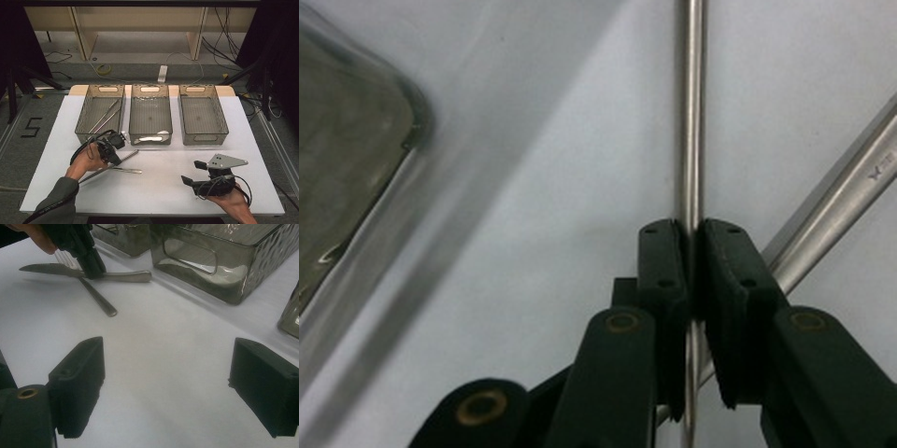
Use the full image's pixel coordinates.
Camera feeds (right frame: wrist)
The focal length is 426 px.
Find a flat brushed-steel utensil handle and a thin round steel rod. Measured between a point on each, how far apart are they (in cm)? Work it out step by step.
Flat brushed-steel utensil handle: pixel (866, 167), depth ≈ 11.3 cm
Thin round steel rod: pixel (690, 108), depth ≈ 11.0 cm
Gap across the image ≈ 5.0 cm
Depth gap = 11.3 - 11.0 = 0.3 cm
Distance = √(gap across the image² + depth gap²) = √(5.0² + 0.3²) = 5.0 cm
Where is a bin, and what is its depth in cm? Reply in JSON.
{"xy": [319, 186], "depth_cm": 8.2}
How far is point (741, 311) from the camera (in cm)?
7.1
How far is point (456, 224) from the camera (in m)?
0.111
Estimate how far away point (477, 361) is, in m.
0.115
